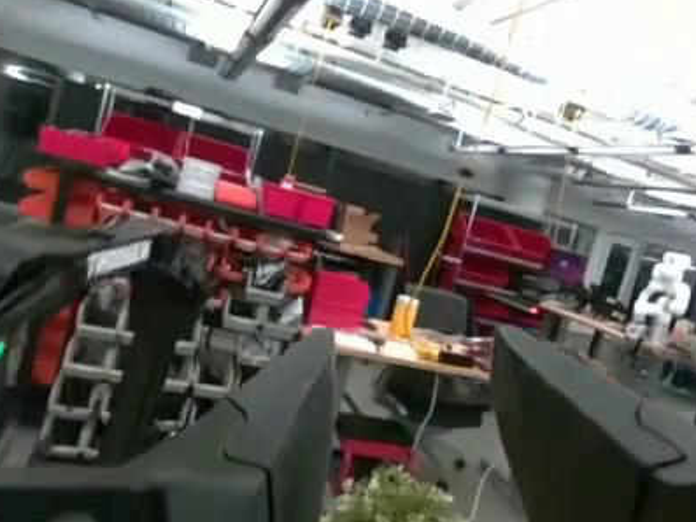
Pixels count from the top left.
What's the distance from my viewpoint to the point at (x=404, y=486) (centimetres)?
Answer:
Around 70.2 cm.
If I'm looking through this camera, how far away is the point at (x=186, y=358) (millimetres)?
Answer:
Looks like 2267 mm.
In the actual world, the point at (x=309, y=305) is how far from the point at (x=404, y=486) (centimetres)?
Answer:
Roughly 183.2 cm.
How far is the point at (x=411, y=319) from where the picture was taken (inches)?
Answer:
I'd estimate 108.7 in.
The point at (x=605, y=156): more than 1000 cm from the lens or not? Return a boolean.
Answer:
false
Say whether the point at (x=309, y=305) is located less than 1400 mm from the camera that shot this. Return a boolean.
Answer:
false
